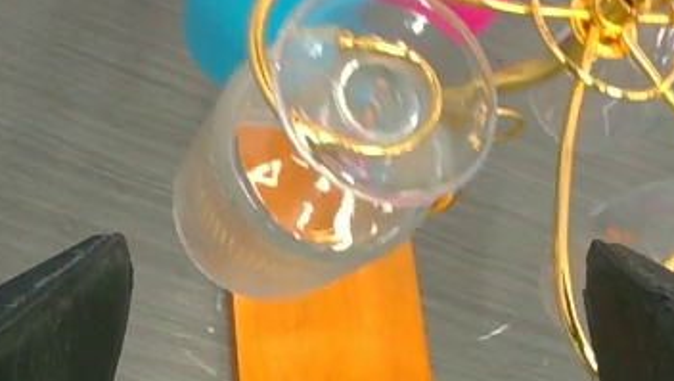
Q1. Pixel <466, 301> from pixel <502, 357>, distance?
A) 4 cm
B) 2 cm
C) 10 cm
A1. A) 4 cm

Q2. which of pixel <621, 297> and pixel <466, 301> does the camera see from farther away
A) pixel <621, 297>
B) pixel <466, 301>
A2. B) pixel <466, 301>

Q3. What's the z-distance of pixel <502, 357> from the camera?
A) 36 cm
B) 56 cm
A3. B) 56 cm

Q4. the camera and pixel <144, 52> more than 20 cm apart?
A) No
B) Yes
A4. B) Yes

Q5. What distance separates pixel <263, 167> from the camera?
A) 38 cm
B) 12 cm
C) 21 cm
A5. C) 21 cm

